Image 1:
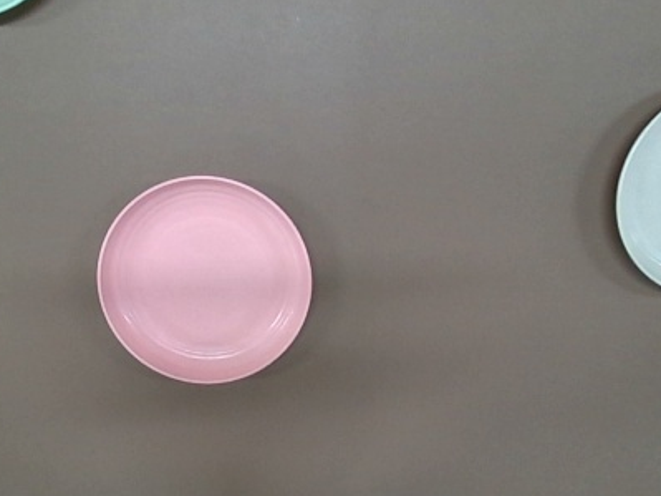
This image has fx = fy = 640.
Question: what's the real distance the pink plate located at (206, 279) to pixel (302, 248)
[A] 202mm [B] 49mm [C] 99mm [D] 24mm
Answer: [C] 99mm

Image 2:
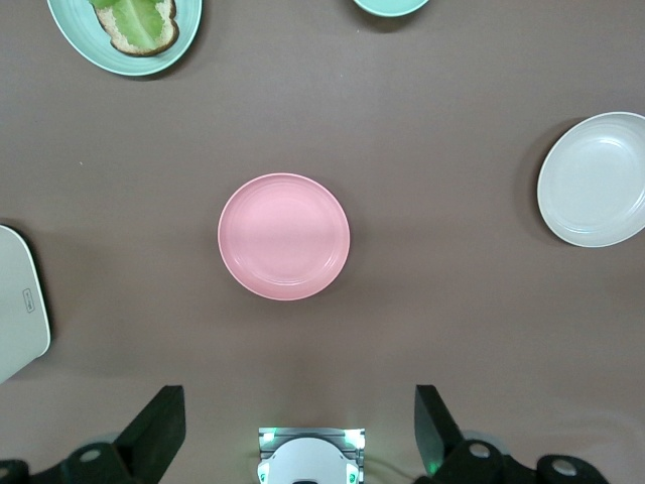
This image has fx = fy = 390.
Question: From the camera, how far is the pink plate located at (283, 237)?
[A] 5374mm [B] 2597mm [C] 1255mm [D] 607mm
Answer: [D] 607mm

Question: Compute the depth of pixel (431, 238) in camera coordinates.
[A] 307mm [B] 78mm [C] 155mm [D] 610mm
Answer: [D] 610mm

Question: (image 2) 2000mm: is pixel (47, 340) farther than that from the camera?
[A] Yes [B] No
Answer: [B] No

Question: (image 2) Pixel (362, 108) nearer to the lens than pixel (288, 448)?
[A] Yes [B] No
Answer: [A] Yes

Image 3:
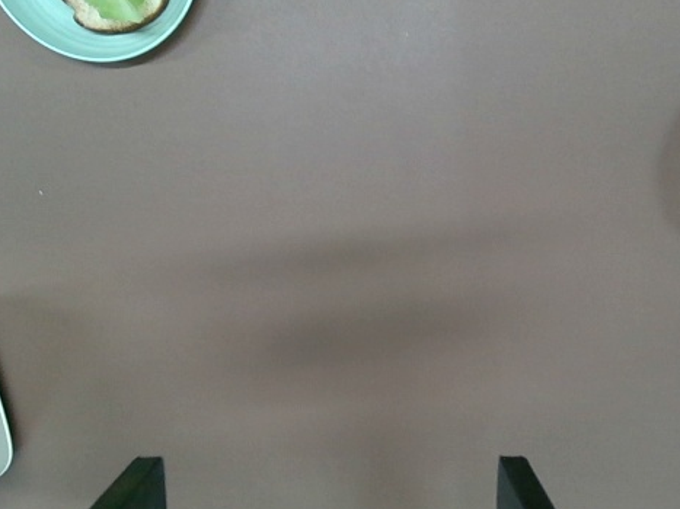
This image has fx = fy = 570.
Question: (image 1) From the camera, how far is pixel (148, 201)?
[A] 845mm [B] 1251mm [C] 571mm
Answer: [C] 571mm

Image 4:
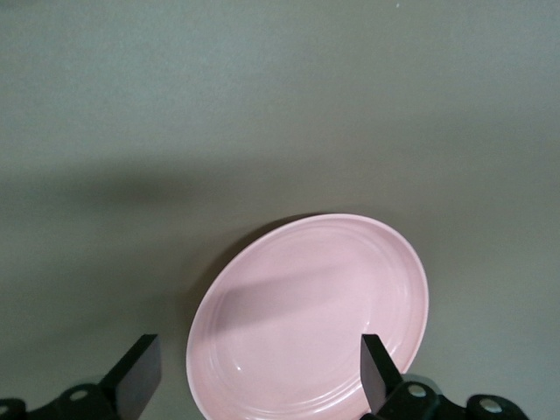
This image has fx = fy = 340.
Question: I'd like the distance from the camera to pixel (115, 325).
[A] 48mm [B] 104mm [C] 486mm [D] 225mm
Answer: [D] 225mm

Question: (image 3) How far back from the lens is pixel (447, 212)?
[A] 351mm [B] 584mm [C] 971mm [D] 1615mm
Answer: [B] 584mm

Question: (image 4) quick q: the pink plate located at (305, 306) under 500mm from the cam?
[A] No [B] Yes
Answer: [B] Yes

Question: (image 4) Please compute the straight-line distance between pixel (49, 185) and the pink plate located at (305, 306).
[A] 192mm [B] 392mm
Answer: [A] 192mm

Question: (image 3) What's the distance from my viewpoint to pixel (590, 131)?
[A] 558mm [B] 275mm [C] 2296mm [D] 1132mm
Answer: [A] 558mm

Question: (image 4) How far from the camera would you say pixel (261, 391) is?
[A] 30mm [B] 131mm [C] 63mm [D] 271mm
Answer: [D] 271mm

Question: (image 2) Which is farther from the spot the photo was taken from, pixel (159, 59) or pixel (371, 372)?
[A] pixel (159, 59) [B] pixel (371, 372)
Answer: [B] pixel (371, 372)

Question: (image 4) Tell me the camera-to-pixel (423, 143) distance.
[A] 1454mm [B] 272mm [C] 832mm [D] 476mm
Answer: [B] 272mm

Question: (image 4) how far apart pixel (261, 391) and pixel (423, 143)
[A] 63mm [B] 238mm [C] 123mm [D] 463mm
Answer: [B] 238mm

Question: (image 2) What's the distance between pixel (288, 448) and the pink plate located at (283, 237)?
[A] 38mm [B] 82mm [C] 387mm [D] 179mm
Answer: [C] 387mm

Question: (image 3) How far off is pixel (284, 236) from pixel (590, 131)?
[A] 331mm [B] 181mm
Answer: [A] 331mm

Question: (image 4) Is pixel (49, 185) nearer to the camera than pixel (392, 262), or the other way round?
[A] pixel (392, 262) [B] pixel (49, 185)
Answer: [B] pixel (49, 185)

